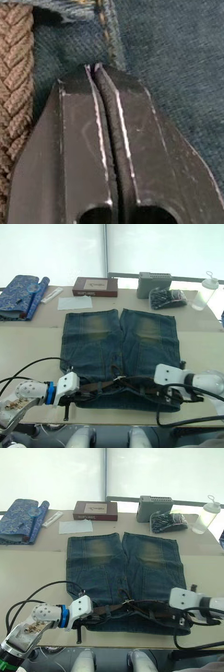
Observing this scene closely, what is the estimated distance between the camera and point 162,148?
67 mm

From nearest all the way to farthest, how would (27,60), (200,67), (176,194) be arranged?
(176,194), (27,60), (200,67)

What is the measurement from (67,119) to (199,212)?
0.024m

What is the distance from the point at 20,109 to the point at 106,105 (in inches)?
0.68

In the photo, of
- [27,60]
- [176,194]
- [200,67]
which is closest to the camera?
[176,194]

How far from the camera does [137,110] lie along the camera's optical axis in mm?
72

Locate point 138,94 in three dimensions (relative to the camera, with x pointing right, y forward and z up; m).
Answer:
(0.004, 0.075, 0.003)

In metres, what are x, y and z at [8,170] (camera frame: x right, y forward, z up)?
(-0.018, 0.076, -0.010)

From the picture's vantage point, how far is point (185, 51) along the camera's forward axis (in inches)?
4.23

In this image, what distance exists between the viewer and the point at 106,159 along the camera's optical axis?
0.066 metres

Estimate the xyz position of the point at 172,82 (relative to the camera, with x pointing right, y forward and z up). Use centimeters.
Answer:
(1.4, 10.5, 0.7)

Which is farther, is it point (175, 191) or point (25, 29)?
point (25, 29)

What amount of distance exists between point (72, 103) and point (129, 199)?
19 millimetres

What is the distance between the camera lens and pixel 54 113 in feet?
0.238

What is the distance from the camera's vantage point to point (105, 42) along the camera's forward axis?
94mm

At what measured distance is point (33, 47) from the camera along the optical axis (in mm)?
92

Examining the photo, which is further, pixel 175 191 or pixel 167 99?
pixel 167 99

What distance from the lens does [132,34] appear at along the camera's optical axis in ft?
0.354

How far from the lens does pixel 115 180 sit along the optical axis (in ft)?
0.210

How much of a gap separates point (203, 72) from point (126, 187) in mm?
51

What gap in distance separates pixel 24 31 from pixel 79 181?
0.039 meters
